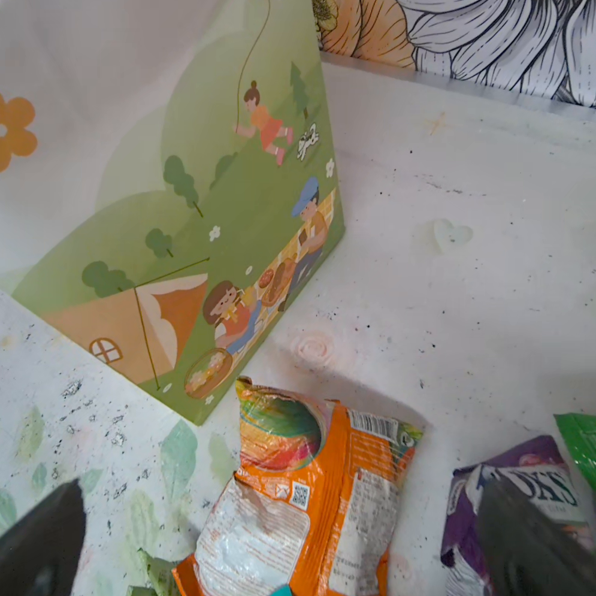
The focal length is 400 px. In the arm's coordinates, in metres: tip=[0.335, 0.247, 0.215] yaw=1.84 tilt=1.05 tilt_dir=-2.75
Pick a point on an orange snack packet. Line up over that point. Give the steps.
Orange snack packet: at (302, 519)
Spot straight below the gripper: (338, 529)
Offset right in the picture ≈ -0.018 m
Offset up in the picture ≈ 0.005 m
Picture right, in the arm's axes = (cos(yaw), sin(yaw)) = (cos(1.84), sin(1.84)) = (-0.266, 0.964)
Picture up, in the arm's axes = (-sin(yaw), cos(yaw)) = (-0.964, -0.266)
Move = offset right × picture right + offset up × picture up = -0.018 × (-0.266, 0.964) + 0.005 × (-0.964, -0.266) = (0.000, -0.019) m
Target = tip + move = (0.335, 0.247) + (0.000, -0.019) = (0.335, 0.228) m
Length of the move = √(0.000² + (-0.019)²) = 0.019 m
Lined up before the move (within 0.02 m)? 0.019 < 0.02, so yes
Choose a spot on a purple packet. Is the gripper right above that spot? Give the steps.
Purple packet: at (530, 464)
Spot straight below the gripper: (338, 529)
Offset right in the picture ≈ 0.116 m
Offset up in the picture ≈ 0.030 m
Picture right, in the arm's axes = (cos(yaw), sin(yaw)) = (cos(1.84), sin(1.84)) = (-0.266, 0.964)
Picture up, in the arm's axes = (-sin(yaw), cos(yaw)) = (-0.964, -0.266)
Move = offset right × picture right + offset up × picture up = 0.116 × (-0.266, 0.964) + 0.030 × (-0.964, -0.266) = (-0.060, 0.104) m
Target = tip + move = (0.335, 0.247) + (-0.060, 0.104) = (0.275, 0.351) m
Length of the move = √((-0.060)² + 0.104²) = 0.120 m
Lined up (within 0.02 m)? 0.120 ≥ 0.02, so no
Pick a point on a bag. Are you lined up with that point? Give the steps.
Bag: at (99, 139)
Spot straight below the gripper: (338, 529)
Offset right in the picture ≈ -0.067 m
Offset up in the picture ≈ 0.118 m
Picture right, in the arm's axes = (cos(yaw), sin(yaw)) = (cos(1.84), sin(1.84)) = (-0.266, 0.964)
Picture up, in the arm's axes = (-sin(yaw), cos(yaw)) = (-0.964, -0.266)
Move = offset right × picture right + offset up × picture up = -0.067 × (-0.266, 0.964) + 0.118 × (-0.964, -0.266) = (-0.096, -0.096) m
Target = tip + move = (0.335, 0.247) + (-0.096, -0.096) = (0.239, 0.151) m
Length of the move = √((-0.096)² + (-0.096)²) = 0.136 m
Lined up (within 0.02 m)? 0.136 ≥ 0.02, so no
